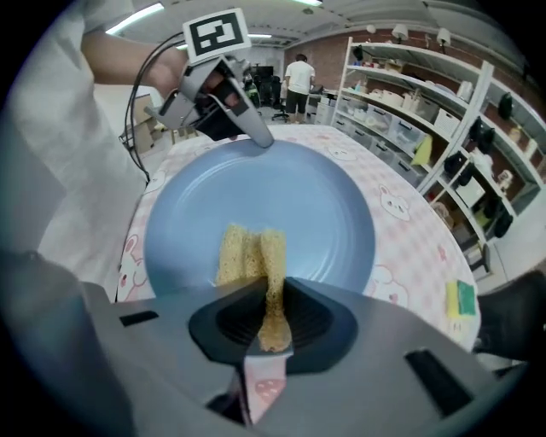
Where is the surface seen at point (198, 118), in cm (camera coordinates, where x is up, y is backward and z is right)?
(12.1, -12.2, -10.0)

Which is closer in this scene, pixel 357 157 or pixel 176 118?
pixel 176 118

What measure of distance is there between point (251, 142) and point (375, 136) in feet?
7.137

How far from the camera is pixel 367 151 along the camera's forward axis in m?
0.329

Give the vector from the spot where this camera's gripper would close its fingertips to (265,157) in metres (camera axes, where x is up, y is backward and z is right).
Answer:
(0.132, -0.061, -0.010)

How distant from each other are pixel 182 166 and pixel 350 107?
253.4 centimetres

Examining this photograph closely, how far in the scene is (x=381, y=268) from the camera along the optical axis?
130mm

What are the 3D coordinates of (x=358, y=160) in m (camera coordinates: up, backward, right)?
(0.137, -0.281, 0.205)

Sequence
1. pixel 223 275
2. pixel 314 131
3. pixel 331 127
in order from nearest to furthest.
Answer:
pixel 223 275 < pixel 314 131 < pixel 331 127

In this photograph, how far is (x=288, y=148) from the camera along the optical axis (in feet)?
0.539

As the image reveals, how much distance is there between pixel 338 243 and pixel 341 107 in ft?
8.894

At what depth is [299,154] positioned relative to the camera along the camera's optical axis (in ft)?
0.537

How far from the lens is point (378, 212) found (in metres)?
0.183

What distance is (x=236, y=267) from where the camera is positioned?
0.108m

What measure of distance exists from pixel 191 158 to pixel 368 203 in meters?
0.383

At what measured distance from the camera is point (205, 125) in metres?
0.157

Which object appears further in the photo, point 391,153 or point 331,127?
point 391,153

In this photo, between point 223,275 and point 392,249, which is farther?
point 392,249

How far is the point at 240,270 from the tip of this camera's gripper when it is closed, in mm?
27

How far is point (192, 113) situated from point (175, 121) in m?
0.025

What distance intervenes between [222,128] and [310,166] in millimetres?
146

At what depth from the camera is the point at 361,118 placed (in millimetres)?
1449

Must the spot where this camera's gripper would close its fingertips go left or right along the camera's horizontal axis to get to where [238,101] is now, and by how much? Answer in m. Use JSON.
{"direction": "left", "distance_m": 0.040}

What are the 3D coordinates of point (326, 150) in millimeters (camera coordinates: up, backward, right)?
(165, -298, 123)

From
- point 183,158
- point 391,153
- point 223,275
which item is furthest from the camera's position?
point 391,153

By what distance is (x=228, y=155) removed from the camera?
0.164 meters
